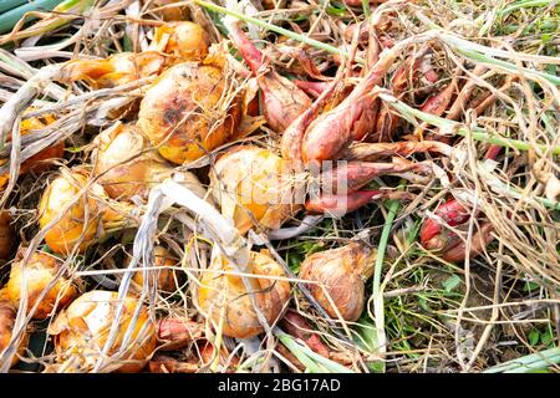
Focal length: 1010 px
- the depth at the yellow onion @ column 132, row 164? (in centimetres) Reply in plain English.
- The distance from the camera to the yellow onion @ column 132, row 164 is 72.9 centimetres.
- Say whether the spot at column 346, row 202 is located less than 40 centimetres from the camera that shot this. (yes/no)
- no
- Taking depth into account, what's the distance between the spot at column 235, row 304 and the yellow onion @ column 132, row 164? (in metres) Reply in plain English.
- The distance from the spot at column 235, row 304 to the yellow onion @ column 132, row 164 is 0.135 metres.
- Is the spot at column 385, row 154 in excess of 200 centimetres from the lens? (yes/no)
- no
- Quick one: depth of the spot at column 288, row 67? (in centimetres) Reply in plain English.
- The camera is separated from the spot at column 288, row 67 by 77.3 centimetres.
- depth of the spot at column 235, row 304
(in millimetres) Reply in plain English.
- The distance from the camera to the spot at column 235, row 304 is 672 millimetres.
